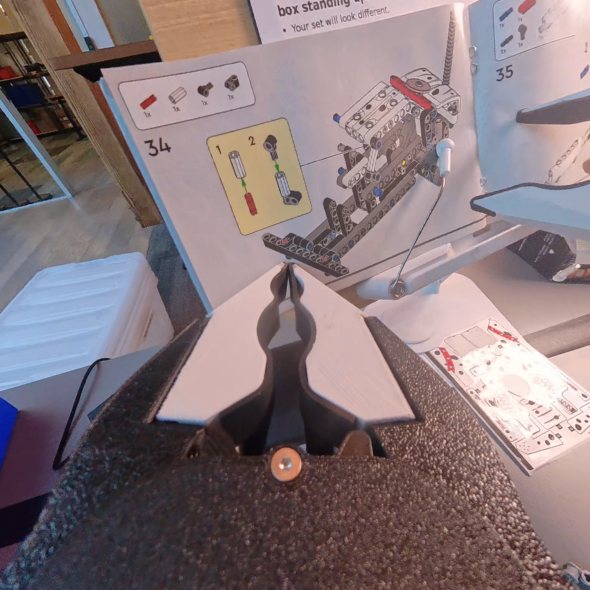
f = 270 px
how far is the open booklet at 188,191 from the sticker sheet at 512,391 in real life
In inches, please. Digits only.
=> 13.0
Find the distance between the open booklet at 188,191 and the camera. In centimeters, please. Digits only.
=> 13.3
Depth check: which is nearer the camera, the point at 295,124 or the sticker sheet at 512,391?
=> point at 295,124
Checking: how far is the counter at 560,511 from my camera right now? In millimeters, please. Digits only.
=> 200
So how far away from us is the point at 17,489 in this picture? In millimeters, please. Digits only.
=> 262
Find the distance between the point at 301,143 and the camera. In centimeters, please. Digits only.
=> 14.0
